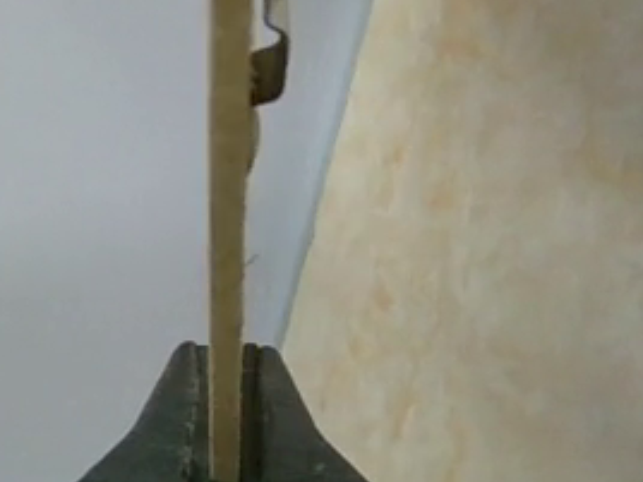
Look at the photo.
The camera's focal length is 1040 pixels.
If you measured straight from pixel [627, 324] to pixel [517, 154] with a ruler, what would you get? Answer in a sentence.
I get 4 inches.

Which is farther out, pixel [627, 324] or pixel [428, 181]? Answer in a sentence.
It's pixel [428, 181].

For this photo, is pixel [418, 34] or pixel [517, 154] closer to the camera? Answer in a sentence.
I'd say pixel [517, 154].

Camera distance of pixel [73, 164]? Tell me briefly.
Roughly 25 inches.

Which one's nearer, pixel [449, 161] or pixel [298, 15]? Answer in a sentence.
Pretty sure it's pixel [449, 161].

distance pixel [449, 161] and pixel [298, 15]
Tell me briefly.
Around 6 inches.

